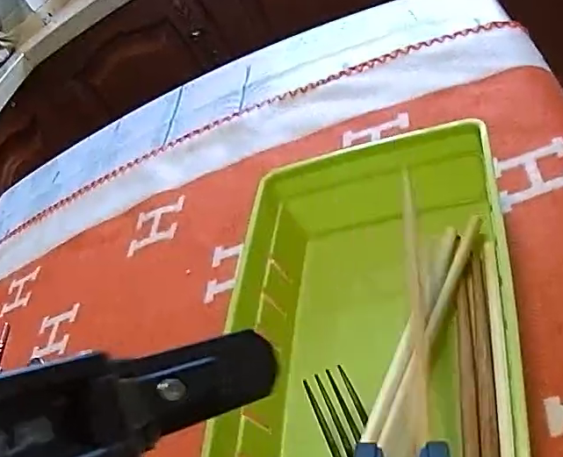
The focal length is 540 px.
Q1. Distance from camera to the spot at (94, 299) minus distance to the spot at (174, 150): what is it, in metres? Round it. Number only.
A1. -0.09

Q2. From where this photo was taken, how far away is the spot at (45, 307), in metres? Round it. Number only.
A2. 0.42

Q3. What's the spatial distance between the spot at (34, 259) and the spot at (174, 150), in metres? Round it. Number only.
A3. 0.17

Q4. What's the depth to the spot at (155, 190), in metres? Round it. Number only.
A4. 0.44

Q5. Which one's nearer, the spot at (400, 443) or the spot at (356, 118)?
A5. spot at (400, 443)

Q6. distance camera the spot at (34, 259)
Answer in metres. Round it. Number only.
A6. 0.49

